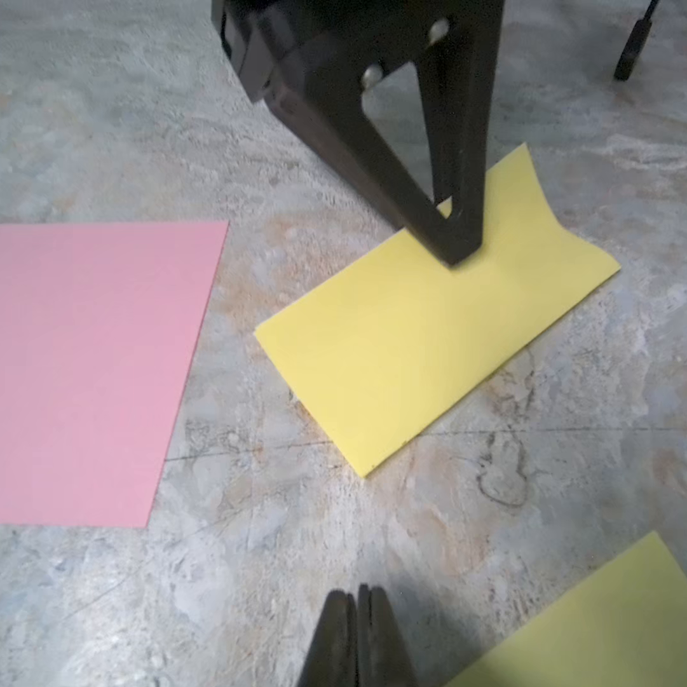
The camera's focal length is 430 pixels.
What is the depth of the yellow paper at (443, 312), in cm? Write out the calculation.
Real size ~ 5.9 cm
Edges: (387, 240), (491, 373)
Size in the image = sqrt((491 - 387)**2 + (373 - 240)**2) = 169 px
Distance from the camera = focal length * real size / size in the image = 430 * 5.9 / 169 = 15.0 cm
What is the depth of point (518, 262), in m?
0.15
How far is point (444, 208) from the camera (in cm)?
15.1
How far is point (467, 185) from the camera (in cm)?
14.1
